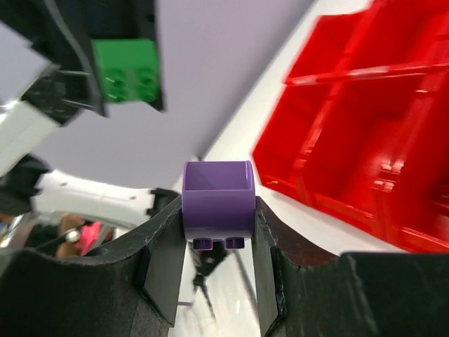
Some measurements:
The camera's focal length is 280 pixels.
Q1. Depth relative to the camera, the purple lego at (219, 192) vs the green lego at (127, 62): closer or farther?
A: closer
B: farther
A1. A

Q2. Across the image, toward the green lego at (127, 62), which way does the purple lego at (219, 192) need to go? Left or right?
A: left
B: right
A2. A

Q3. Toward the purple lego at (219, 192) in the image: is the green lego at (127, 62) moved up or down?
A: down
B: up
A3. A

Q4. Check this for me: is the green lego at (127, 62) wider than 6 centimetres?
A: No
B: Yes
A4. A

